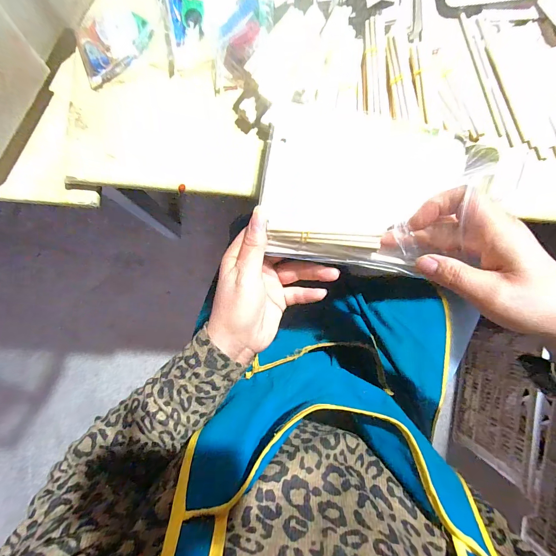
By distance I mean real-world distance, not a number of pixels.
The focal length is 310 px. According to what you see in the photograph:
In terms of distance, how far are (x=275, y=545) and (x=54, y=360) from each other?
1.133 m

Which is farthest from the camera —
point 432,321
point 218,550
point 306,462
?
point 432,321

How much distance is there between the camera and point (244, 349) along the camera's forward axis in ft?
0.956

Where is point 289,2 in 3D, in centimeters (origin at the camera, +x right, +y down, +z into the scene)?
(1.3, -28.3, 33.0)

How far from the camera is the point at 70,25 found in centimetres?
33.7

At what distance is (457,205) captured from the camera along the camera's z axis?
0.767 feet

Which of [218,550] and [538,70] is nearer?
[218,550]

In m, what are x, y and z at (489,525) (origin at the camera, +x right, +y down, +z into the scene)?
(0.168, 0.197, 0.237)

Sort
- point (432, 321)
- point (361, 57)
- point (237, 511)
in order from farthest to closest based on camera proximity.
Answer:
point (432, 321)
point (361, 57)
point (237, 511)

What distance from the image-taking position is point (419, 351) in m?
0.476

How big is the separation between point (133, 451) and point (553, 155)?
1.746 feet

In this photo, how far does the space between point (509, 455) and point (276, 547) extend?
908 mm

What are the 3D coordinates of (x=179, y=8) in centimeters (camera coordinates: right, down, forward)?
(-10.3, -28.1, 33.6)

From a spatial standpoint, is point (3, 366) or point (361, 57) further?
point (3, 366)

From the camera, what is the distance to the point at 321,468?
23.2cm

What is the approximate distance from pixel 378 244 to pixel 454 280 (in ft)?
0.222

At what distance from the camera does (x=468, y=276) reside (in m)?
0.227

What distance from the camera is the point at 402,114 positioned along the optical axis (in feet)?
1.067

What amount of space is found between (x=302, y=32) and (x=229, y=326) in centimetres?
30.5

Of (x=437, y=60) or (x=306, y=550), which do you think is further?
(x=437, y=60)

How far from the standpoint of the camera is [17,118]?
1.053ft

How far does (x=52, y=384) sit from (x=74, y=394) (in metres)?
0.079

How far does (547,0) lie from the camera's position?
349 millimetres
